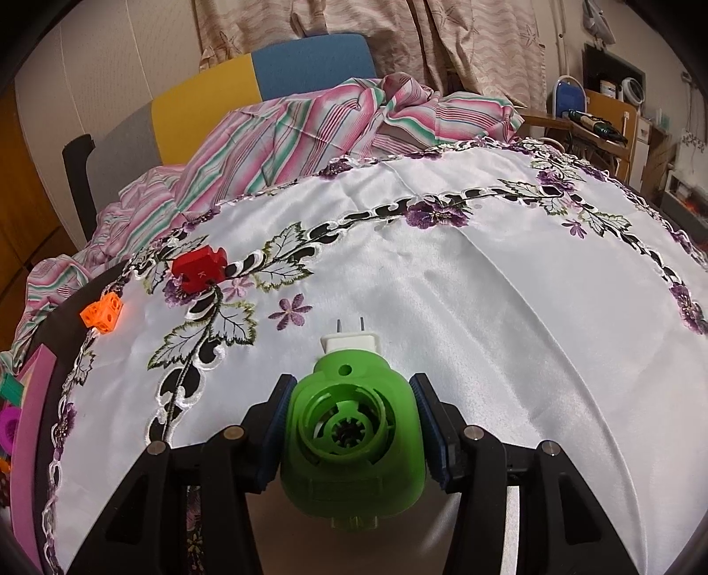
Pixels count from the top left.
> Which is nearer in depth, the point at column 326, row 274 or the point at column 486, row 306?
The point at column 486, row 306
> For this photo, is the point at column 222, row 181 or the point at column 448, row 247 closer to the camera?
The point at column 448, row 247
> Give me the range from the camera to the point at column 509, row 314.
About 133 mm
